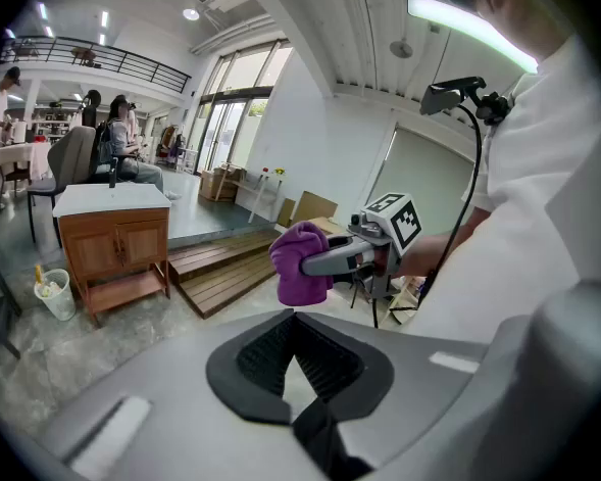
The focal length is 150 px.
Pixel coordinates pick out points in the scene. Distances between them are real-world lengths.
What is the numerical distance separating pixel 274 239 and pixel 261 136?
2.149 meters

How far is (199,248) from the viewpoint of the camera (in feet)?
4.563

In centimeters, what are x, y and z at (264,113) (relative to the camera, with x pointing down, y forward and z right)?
(-260.5, 256.8, -70.6)

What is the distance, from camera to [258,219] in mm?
2579

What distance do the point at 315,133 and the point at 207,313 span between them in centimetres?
289.0

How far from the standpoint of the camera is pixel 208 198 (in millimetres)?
2518

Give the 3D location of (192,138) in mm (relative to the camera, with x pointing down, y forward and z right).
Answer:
(-3414, 3863, -3571)

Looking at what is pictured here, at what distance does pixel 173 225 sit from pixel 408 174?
3194 millimetres

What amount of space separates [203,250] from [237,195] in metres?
1.922

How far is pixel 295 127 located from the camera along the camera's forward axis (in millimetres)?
2409

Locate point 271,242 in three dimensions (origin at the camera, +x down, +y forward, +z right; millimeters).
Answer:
(30, 2219, -417)

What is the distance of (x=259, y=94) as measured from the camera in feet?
9.267

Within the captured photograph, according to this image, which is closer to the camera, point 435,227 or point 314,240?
point 314,240

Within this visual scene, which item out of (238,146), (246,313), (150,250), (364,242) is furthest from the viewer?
(238,146)

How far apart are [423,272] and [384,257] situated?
0.404 feet

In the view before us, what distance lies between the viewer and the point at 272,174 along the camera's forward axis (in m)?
2.203

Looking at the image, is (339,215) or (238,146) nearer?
(339,215)

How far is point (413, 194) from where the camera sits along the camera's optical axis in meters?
2.013

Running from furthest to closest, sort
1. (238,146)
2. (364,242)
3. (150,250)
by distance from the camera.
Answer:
(238,146) > (150,250) > (364,242)

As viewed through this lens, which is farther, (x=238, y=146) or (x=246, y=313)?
(x=238, y=146)

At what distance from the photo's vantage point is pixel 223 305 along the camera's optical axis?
1.157m

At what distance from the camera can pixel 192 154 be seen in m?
3.861

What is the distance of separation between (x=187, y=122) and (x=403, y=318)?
742.3 centimetres
